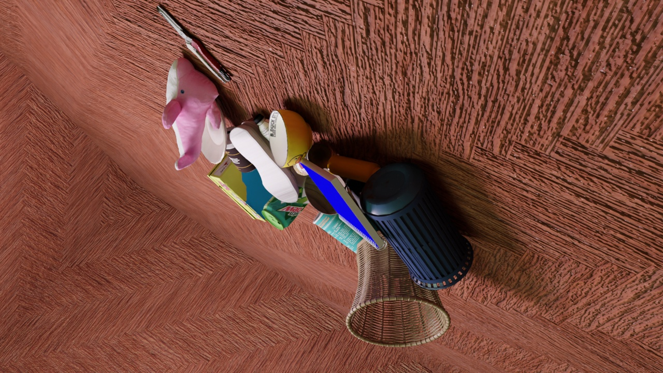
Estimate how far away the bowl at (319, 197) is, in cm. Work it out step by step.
Edge pixels: (306, 178), (333, 214)
Physical span ≈ 10.9 cm
Apparent span = sqrt((333 - 306)^2 + (214 - 178)^2) = 45 px
Focal length ≈ 480 px
Depth = focal length * physical span / apparent span = 480 * 10.9 / 45 = 116.3 cm
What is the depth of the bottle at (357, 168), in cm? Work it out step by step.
Edge pixels: (328, 161), (375, 171)
Physical span ≈ 9.9 cm
Apparent span = sqrt((375 - 328)^2 + (171 - 161)^2) = 48 px
Depth = focal length * physical span / apparent span = 480 * 9.9 / 48 = 99.0 cm
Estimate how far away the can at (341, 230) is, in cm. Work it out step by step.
Edge pixels: (318, 213), (359, 243)
Physical span ≈ 13.0 cm
Apparent span = sqrt((359 - 318)^2 + (243 - 213)^2) = 51 px
Depth = focal length * physical span / apparent span = 480 * 13.0 / 51 = 122.4 cm
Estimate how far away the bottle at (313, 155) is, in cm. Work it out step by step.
Edge pixels: (329, 146), (301, 175)
Physical span ≈ 9.0 cm
Apparent span = sqrt((329 - 301)^2 + (175 - 146)^2) = 40 px
Depth = focal length * physical span / apparent span = 480 * 9.0 / 40 = 108.0 cm
